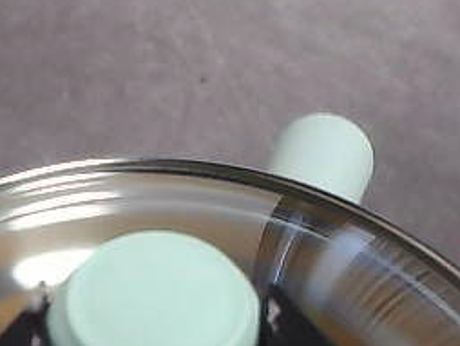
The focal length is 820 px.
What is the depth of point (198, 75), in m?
0.503
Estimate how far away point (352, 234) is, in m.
0.181
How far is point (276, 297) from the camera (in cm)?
11.5
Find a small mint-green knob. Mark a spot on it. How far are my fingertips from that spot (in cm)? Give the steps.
Where the fingertips would meet: pixel (163, 319), depth ≈ 12.3 cm
Small mint-green knob: pixel (153, 321), depth ≈ 10.6 cm
Forward = object depth − fingertip depth = 10.6 − 12.3 = -1.7 cm
Right of the fingertips ≈ -0.1 cm
Down from the fingertips ≈ -0.4 cm
Straight-line distance = √(forward² + right² + down²) = √((-1.7)² + (-0.1)² + (-0.4)²) = 1.7 cm
